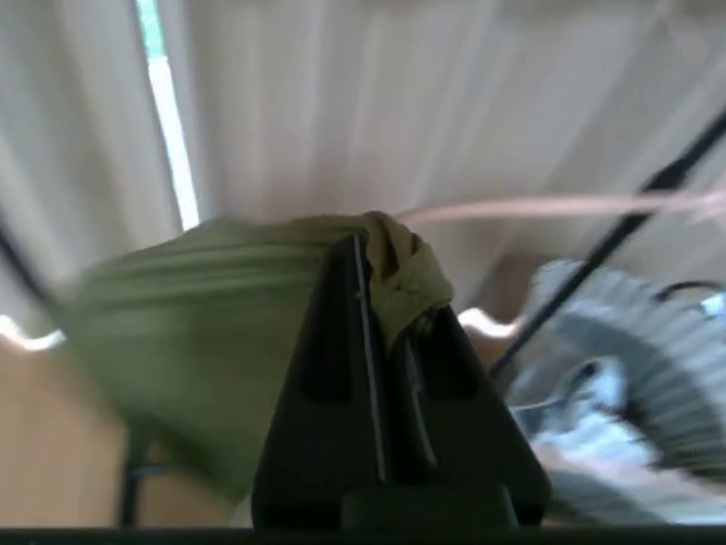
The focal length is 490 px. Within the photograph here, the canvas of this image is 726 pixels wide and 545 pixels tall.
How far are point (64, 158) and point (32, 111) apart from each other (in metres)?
0.08

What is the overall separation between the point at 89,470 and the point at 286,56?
97.2 centimetres

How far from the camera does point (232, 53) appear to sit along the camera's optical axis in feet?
1.91

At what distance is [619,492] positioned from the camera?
2.797 ft

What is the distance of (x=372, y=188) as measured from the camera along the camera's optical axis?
819mm

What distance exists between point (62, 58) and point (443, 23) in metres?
0.45

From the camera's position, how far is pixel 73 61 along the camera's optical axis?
1.852 feet

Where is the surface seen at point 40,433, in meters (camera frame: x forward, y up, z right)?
(1.065, -0.366, -0.734)

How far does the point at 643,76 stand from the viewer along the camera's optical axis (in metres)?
0.68

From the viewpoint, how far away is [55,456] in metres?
1.05

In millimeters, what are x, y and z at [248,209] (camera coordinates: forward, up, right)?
(826, 108, -196)

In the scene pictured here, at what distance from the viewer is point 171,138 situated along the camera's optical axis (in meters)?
0.69

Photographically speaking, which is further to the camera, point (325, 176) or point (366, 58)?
point (325, 176)

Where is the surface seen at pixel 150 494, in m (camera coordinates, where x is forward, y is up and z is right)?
(1.046, -0.485, -0.467)

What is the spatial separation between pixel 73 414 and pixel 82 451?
9.4 centimetres

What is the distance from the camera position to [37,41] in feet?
1.74

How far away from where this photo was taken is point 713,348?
0.92 m

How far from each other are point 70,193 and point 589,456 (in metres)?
0.92

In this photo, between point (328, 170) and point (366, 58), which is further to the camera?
point (328, 170)

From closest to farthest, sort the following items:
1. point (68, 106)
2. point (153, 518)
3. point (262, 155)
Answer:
point (68, 106)
point (262, 155)
point (153, 518)

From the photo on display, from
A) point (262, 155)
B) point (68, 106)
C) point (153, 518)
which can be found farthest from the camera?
point (153, 518)

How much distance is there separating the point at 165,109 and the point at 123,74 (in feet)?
0.22
